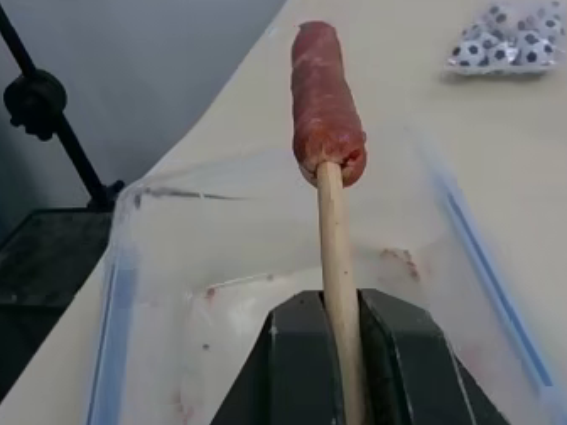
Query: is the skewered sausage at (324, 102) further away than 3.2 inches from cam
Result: yes
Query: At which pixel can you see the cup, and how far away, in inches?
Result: I don't see any cup in this image.
